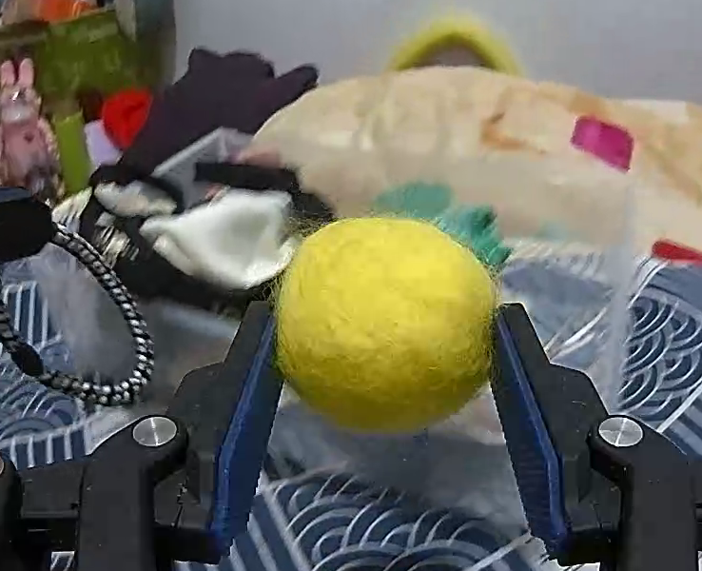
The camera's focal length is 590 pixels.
When the beige patchwork blanket seen at 542,139 and the fuzzy yellow ball seen at 385,322 are compared by distance to the camera, the closer is the fuzzy yellow ball.
Of the surface at 467,45 and the surface at 404,226, the one with the larger depth is the surface at 467,45.
Given the surface at 323,333 and the surface at 540,65, the farther one from the lens is the surface at 540,65.
From the camera's viewpoint, the farther of the surface at 383,133 and the surface at 511,359 is the surface at 383,133.
In camera coordinates, the surface at 497,515 has a depth of 210mm.
